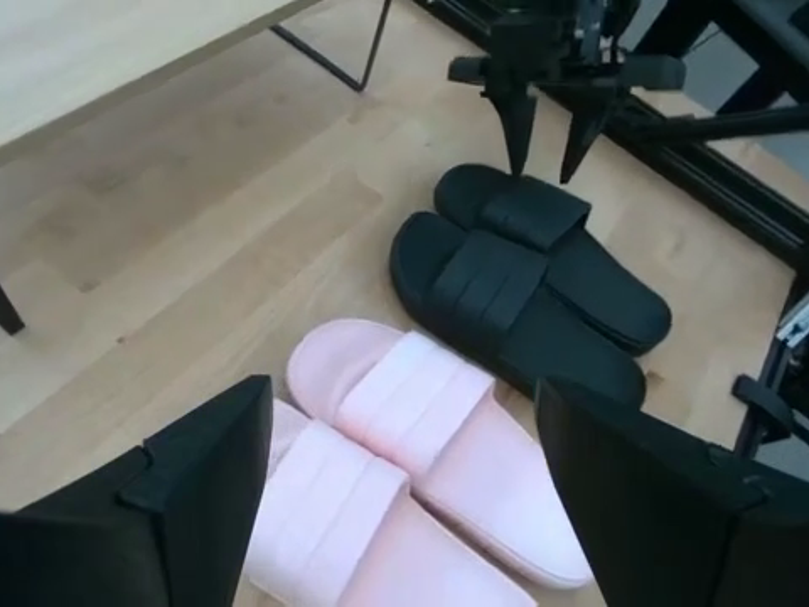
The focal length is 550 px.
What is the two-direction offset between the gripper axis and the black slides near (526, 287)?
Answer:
The sideways and vertical offset from the gripper's axis to the black slides near (526, 287) is 11.4 centimetres to the right and 7.2 centimetres down.
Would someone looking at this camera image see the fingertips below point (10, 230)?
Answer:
Yes.
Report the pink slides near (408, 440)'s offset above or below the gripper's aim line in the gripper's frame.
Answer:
For the arm to point straight at the pink slides near (408, 440), its up/down shift in gripper coordinates is 14.1 centimetres down.
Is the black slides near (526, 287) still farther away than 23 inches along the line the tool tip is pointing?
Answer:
no
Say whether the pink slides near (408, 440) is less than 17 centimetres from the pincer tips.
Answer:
no
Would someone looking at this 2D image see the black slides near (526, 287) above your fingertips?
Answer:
Yes.
